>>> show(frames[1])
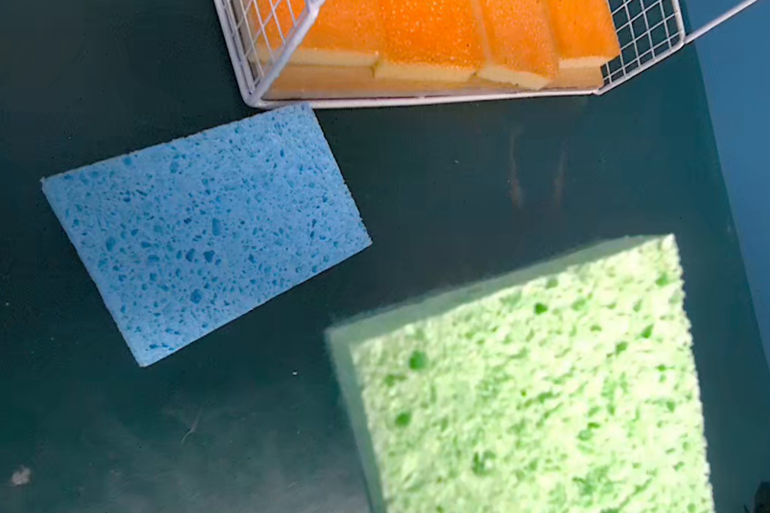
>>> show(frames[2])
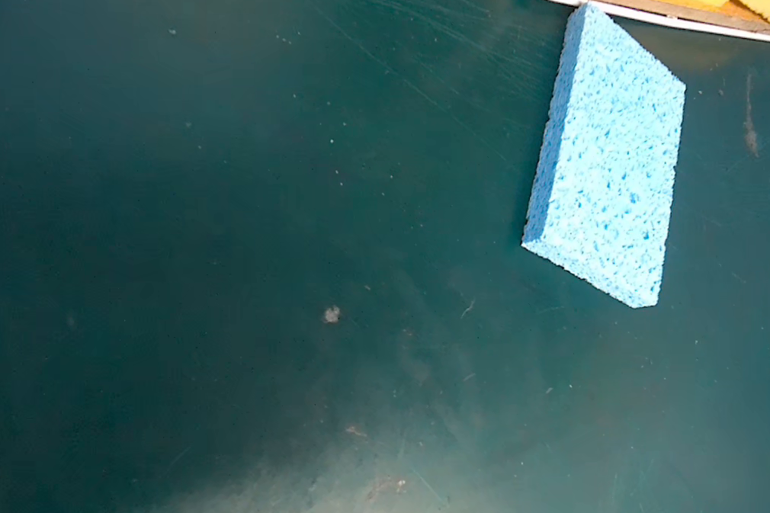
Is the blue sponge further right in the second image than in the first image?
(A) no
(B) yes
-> B
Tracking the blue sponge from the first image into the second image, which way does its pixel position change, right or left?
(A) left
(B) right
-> B
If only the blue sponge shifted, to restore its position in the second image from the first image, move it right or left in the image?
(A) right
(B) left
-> A
